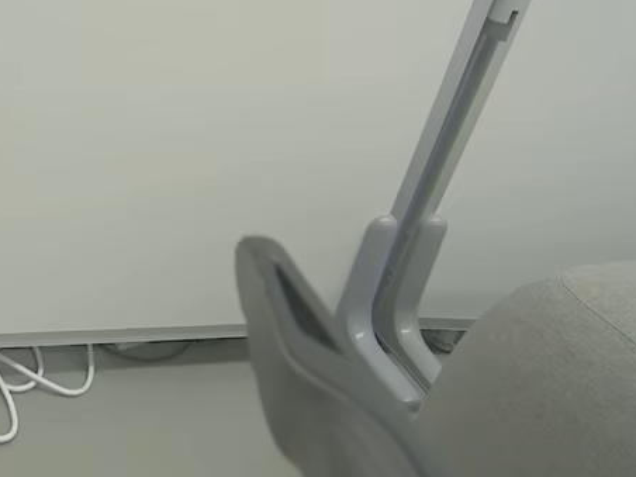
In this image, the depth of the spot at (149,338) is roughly 82.6 cm.
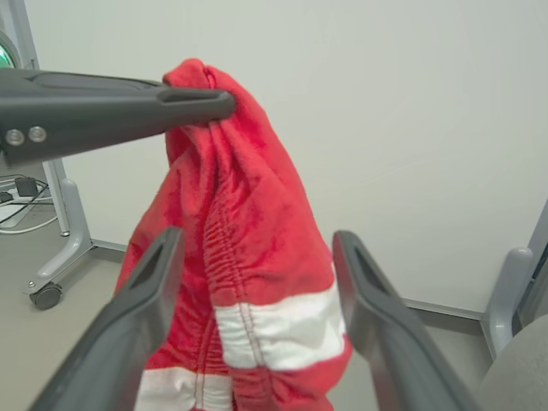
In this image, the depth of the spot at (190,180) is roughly 13.0 cm.
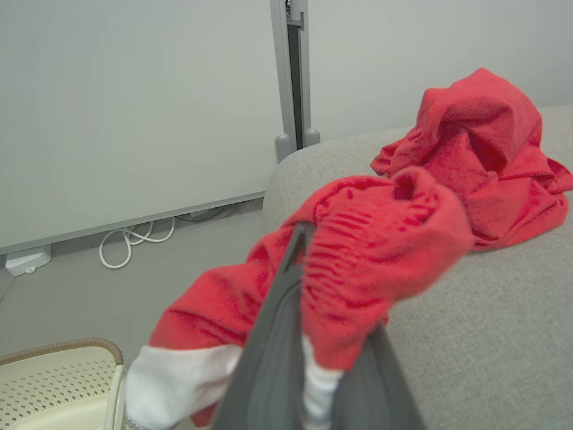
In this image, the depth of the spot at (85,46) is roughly 55.1 cm.
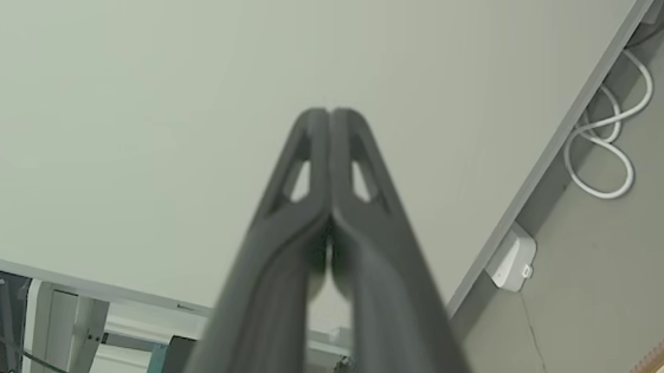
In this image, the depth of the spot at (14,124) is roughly 77.1 cm.
